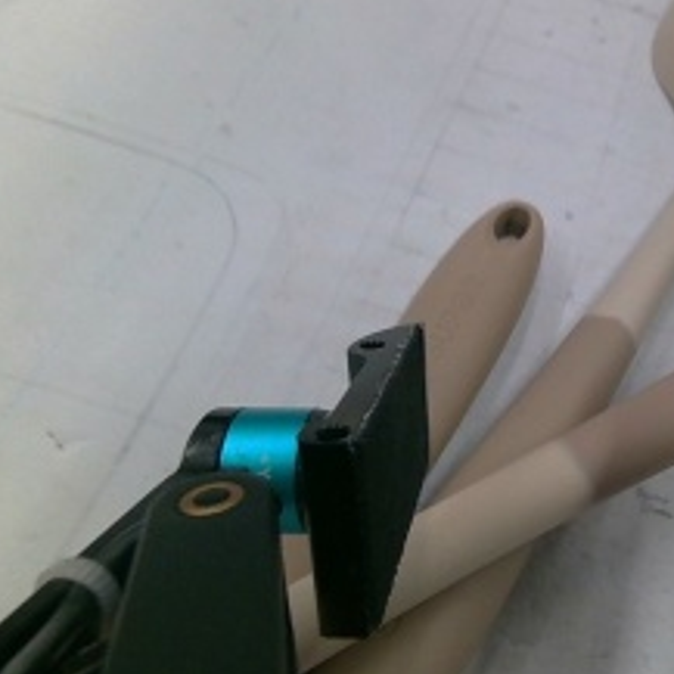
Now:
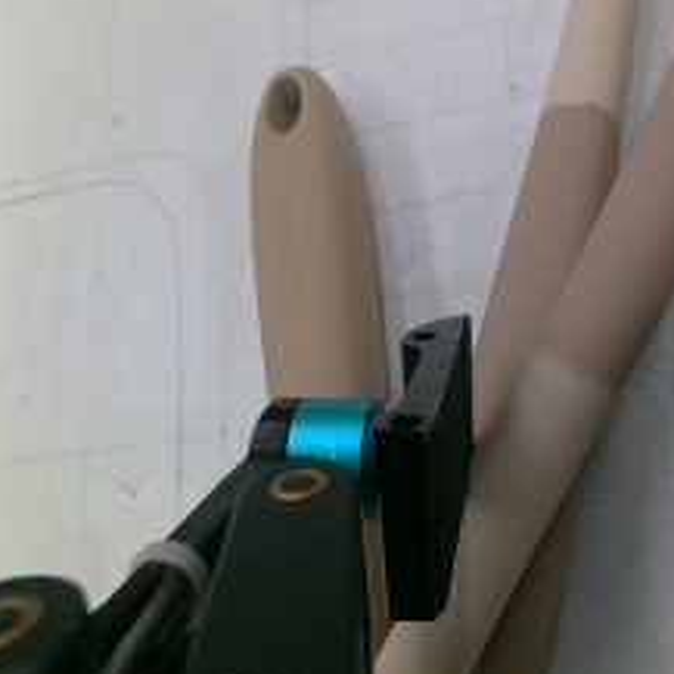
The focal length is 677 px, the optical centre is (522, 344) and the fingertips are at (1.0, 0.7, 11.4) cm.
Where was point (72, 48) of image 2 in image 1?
[213, 55]
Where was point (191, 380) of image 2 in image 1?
[185, 370]
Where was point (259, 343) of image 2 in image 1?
[272, 372]
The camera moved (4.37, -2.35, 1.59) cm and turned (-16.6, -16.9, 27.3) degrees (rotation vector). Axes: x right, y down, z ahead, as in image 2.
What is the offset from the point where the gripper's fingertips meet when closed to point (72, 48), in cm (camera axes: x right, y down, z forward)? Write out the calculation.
Same point in image 1: (213, 55)
Lens distortion: small
With the camera's turn undone = (213, 55) rotated by (16.6, 16.9, -27.3) degrees = (257, -11)
Disparity in x = 257 - 72 = 185 px
Pixels from centre = 257 - 522 = -265 px
Depth = (focal length * move right - pixels from centre * move ahead) / disparity = (677 * 4.37 - (-265) * 1.59) / 185 = (2958.49 - (-421.35)) / 185 = 3379.84 / 185 = 18.3 cm
Right of the camera: about -12.3 cm
Down from the camera: about -8.1 cm
From the fingertips = (right, down, depth) - fingertips = (-12.3, -8.1, 18.3) - (1.0, 0.7, 11.4) = (-13.3, -8.8, 6.9) cm
Between the fingers? no
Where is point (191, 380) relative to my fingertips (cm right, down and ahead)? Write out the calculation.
Same point in image 1: (185, 370)
Lens distortion: small
With the camera's turn undone = (185, 370) rotated by (16.6, 16.9, -27.3) degrees = (402, 279)
Disparity in x = 402 - 191 = 211 px
Pixels from centre = 402 - 522 = -120 px
Depth = (focal length * move right - pixels from centre * move ahead) / disparity = (677 * 4.37 - (-120) * 1.59) / 211 = (2958.49 - (-190.8)) / 211 = 3149.29 / 211 = 14.9 cm
Right of the camera = (x - centre x) * depth / focal length = (191 - 522) * 14.9 / 677 = -7.3 cm
Down from the camera = (y - centre y) * depth / focal length = (380 - 344) * 14.9 / 677 = 0.8 cm
From the fingertips = (right, down, depth) - fingertips = (-7.3, 0.8, 14.9) - (1.0, 0.7, 11.4) = (-8.3, 0.1, 3.5) cm
Between the fingers? no
